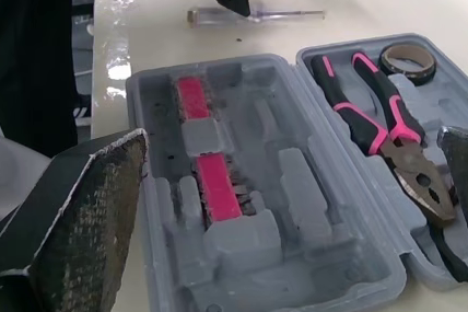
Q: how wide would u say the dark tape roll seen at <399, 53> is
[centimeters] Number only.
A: 4.4
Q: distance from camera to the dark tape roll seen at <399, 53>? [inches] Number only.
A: 13.5
